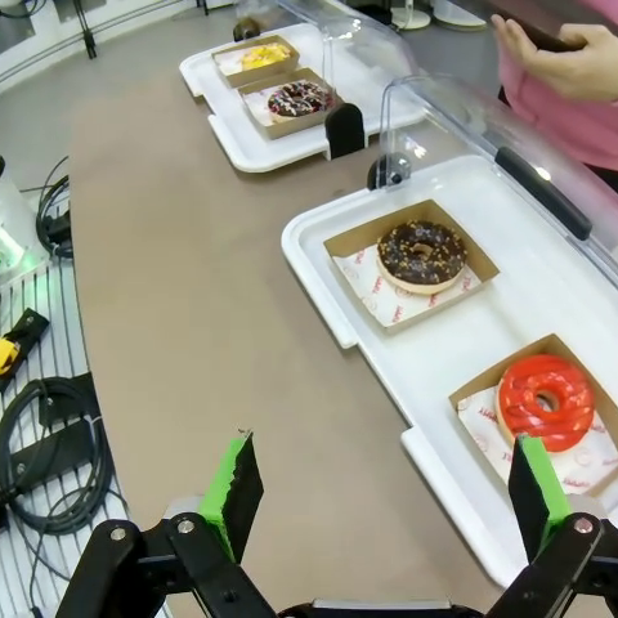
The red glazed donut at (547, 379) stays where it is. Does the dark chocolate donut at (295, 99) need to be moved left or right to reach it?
right
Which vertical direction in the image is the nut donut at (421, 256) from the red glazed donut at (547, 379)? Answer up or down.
up
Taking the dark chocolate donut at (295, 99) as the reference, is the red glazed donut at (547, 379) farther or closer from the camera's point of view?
closer
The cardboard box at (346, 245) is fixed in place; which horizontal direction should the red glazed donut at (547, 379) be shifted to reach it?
left
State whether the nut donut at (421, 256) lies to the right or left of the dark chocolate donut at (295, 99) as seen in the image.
right
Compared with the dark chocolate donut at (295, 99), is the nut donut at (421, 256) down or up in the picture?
down
